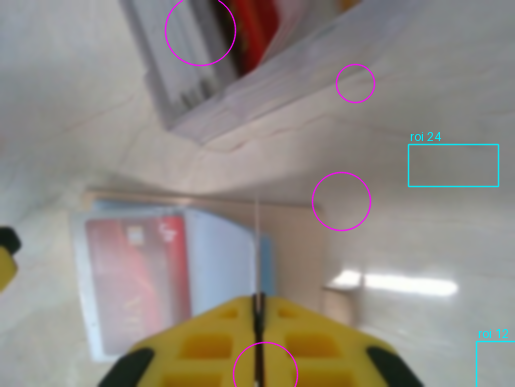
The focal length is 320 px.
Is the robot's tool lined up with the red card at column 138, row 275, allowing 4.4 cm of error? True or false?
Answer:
False
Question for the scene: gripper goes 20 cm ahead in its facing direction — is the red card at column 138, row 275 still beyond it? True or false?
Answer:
False
